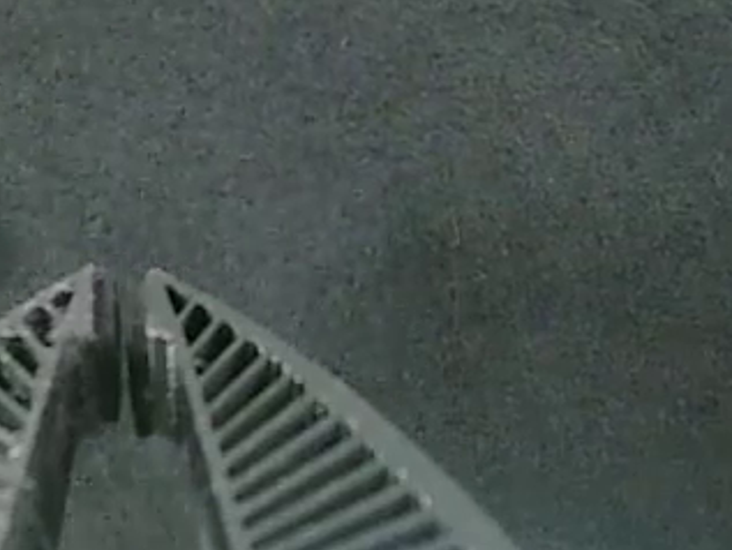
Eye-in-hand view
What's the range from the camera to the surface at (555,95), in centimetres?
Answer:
21.8 centimetres
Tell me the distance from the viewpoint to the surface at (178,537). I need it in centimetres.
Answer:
18.8 centimetres
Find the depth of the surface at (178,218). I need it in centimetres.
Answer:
20.7 centimetres
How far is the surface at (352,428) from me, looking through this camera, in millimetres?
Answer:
104 millimetres
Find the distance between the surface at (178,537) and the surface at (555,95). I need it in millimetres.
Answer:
113 millimetres
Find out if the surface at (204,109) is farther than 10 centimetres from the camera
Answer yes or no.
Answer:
Yes
